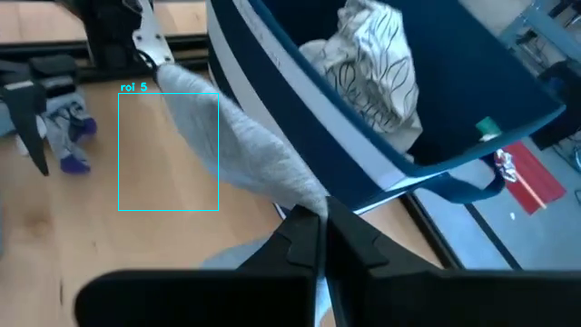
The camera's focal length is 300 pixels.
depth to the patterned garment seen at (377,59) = 0.332 meters
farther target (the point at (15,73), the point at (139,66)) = the point at (139,66)
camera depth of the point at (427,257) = 0.487 meters
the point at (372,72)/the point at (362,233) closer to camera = the point at (362,233)
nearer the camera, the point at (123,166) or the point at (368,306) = the point at (368,306)
